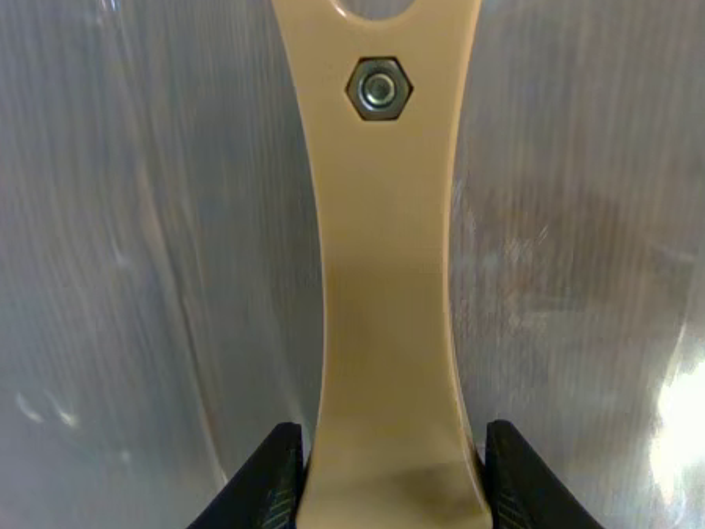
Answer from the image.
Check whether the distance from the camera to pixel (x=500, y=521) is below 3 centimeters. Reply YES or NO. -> NO.
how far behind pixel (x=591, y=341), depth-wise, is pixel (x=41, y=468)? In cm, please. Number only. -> 7.5
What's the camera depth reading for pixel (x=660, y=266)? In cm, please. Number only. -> 11.3
